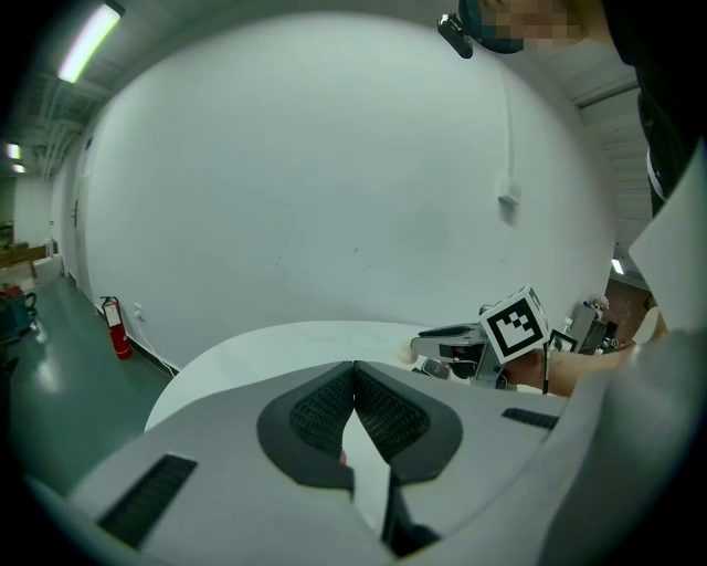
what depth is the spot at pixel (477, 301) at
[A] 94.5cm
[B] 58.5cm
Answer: [B] 58.5cm
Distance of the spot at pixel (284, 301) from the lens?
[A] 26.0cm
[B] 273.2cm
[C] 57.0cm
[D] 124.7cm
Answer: [C] 57.0cm
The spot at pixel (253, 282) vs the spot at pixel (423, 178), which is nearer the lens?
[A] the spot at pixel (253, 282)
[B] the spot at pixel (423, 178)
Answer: [B] the spot at pixel (423, 178)
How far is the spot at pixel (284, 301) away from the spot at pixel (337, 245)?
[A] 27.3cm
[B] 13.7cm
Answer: [A] 27.3cm
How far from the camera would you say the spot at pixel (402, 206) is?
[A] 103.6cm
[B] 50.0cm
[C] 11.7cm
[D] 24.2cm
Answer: [B] 50.0cm
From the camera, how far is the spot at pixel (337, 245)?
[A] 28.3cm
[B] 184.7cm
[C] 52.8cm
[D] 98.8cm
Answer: [C] 52.8cm
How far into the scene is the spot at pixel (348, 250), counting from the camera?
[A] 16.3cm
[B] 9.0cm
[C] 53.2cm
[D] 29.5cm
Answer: [C] 53.2cm
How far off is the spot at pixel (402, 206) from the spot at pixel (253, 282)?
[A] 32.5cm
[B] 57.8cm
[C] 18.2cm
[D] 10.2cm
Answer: [B] 57.8cm
